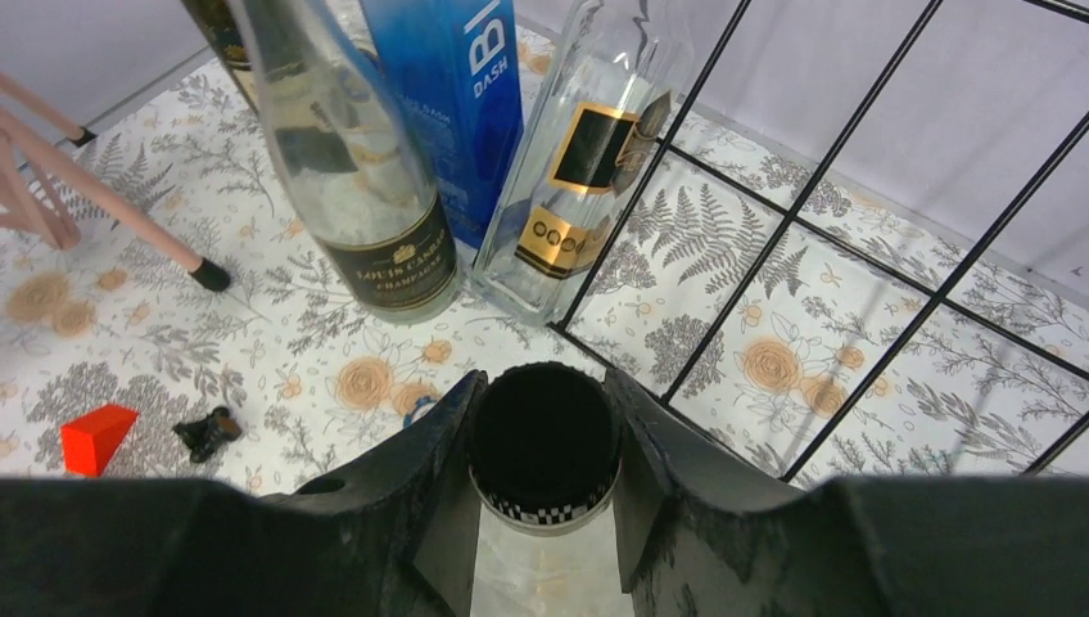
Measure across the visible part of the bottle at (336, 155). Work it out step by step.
True size ≈ 6.8 cm
Edge pixels: (282, 180), (405, 125)
Apparent size = √((405 − 282)² + (180 − 125)²) = 135 px
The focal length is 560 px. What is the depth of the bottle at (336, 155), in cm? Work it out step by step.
Depth = focal length × true size ÷ apparent size = 560 × 6.8 ÷ 135 = 28.2 cm
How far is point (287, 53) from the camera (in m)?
0.230
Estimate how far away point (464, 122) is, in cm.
31.9
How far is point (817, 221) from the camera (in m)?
0.449
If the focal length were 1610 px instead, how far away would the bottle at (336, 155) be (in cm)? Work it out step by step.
Depth = focal length × true size ÷ apparent size = 1610 × 6.8 ÷ 135 = 81.1 cm
